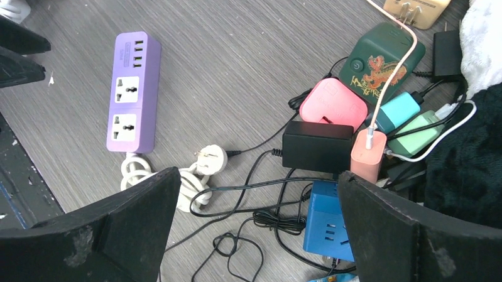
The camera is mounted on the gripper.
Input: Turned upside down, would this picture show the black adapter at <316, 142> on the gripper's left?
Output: yes
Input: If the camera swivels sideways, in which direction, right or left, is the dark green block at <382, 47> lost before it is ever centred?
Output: left
